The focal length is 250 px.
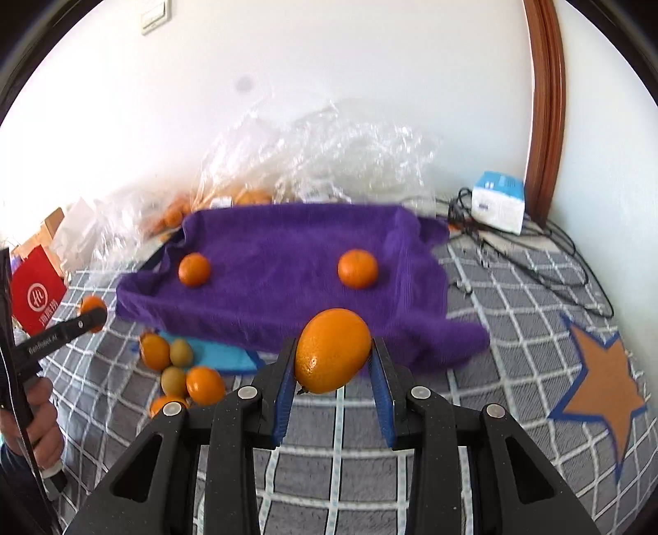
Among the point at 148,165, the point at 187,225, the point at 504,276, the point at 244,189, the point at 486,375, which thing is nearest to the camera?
the point at 486,375

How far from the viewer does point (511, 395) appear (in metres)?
0.14

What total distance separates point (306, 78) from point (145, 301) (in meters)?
0.43

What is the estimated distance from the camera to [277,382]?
84 mm

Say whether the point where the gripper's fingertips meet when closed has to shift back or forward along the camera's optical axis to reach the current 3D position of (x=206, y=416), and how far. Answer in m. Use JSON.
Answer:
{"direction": "back", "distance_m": 0.063}

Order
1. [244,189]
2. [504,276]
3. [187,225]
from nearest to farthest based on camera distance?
1. [504,276]
2. [187,225]
3. [244,189]

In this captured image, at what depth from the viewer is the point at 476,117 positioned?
0.36 m

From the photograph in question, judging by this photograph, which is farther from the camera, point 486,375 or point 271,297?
point 271,297

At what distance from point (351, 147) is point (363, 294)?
0.26 m

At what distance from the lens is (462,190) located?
41.5cm

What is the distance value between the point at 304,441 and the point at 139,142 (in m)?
0.69

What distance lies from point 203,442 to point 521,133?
64.1 centimetres

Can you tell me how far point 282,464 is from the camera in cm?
13.4

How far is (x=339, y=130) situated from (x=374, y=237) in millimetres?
214

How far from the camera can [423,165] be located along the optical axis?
367 millimetres

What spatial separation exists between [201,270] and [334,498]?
10.32 inches

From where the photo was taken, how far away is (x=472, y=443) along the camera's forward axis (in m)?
0.06

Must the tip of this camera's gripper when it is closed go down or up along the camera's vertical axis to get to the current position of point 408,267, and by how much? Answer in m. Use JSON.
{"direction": "up", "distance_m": 0.048}

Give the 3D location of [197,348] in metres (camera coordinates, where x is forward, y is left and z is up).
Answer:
(0.212, 0.132, -0.066)

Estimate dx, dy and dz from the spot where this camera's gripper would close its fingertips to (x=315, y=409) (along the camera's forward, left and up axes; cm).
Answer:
(3.7, 1.5, -5.7)

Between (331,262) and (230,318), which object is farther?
(331,262)

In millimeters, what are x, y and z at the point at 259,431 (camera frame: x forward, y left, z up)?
(64, 22, -45)

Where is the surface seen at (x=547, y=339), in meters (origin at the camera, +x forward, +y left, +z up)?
(0.175, -0.206, -0.057)

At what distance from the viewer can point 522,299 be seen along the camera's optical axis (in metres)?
0.22

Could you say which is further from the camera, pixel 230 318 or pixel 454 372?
pixel 230 318

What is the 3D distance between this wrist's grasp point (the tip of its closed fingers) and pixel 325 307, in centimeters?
10.9

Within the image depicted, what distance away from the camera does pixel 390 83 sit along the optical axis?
0.34m
